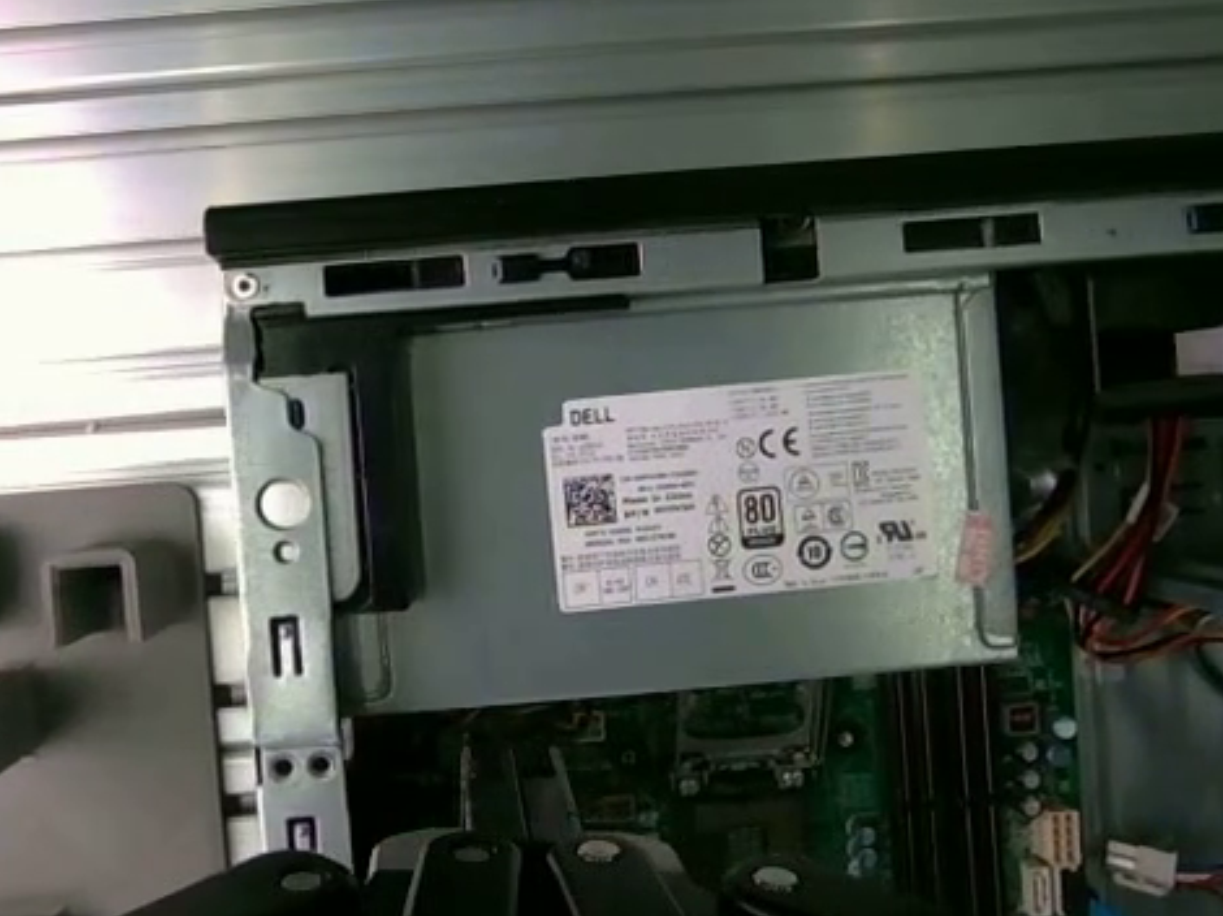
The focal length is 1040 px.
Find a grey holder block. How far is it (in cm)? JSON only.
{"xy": [126, 592], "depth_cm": 32.2}
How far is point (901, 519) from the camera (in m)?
0.21
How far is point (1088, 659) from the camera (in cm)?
35.6
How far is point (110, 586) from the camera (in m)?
0.35
